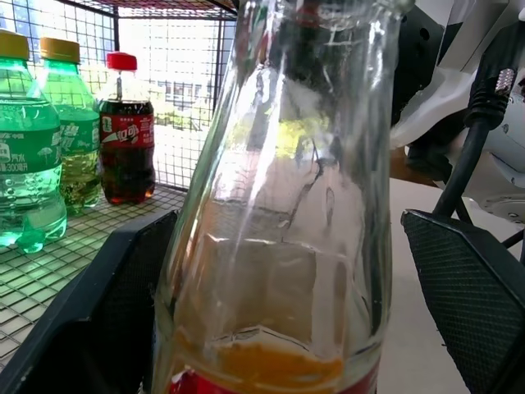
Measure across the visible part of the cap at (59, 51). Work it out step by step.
True span: about 1.8 cm
Endpoints: (58, 60), (61, 39)
Apparent span = sqrt((61 - 58)^2 + (60 - 39)^2) = 21 px
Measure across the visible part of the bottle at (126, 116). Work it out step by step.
True span: about 15.4 cm
Endpoints: (124, 52), (129, 202)
Apparent span = sqrt((129 - 124)^2 + (202 - 52)^2) = 150 px
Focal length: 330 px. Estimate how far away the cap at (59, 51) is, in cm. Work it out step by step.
Depth = focal length * true span / apparent span = 330 * 1.8 / 21 = 28.3 cm
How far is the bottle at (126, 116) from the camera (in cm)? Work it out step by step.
Depth = focal length * true span / apparent span = 330 * 15.4 / 150 = 33.9 cm
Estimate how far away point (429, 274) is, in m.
0.083
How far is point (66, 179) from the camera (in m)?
0.299
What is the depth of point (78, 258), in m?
0.254
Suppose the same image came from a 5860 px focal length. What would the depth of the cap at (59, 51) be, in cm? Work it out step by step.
Depth = focal length * true span / apparent span = 5860 * 1.8 / 21 = 502.3 cm
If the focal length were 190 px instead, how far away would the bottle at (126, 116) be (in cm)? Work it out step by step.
Depth = focal length * true span / apparent span = 190 * 15.4 / 150 = 19.5 cm
